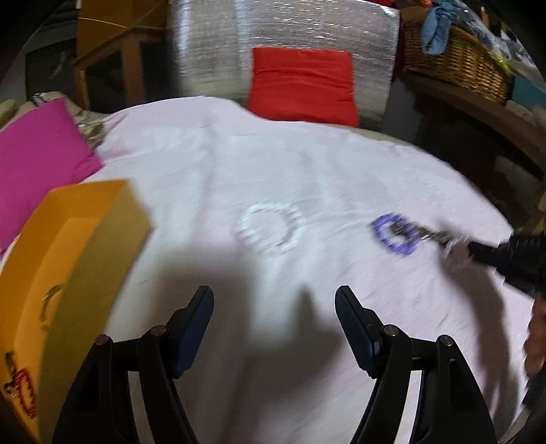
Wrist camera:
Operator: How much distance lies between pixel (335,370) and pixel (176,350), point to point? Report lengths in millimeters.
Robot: My estimate is 107 mm.
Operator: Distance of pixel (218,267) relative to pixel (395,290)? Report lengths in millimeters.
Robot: Straight line: 158 mm.
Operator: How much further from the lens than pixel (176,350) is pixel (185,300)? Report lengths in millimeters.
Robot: Close to 90 mm.
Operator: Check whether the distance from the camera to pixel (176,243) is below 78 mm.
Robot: no
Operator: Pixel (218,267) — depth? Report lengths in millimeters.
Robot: That's 175 mm.
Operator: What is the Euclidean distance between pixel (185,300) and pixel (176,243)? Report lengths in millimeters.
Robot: I get 66 mm.
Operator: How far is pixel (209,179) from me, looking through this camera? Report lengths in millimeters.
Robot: Roughly 272 mm from the viewpoint.
